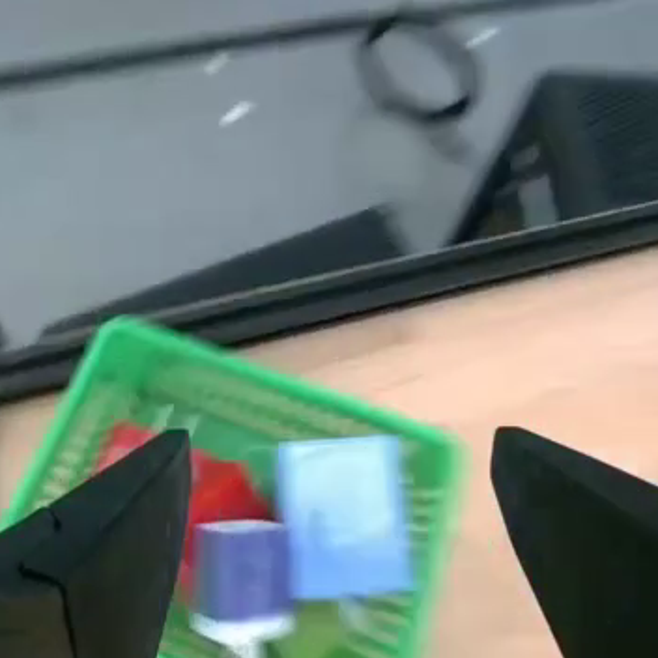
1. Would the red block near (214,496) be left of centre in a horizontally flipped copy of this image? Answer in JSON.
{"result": "no"}
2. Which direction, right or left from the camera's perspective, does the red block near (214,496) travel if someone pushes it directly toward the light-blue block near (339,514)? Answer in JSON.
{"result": "right"}
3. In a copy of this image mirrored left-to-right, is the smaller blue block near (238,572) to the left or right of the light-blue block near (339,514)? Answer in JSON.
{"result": "right"}
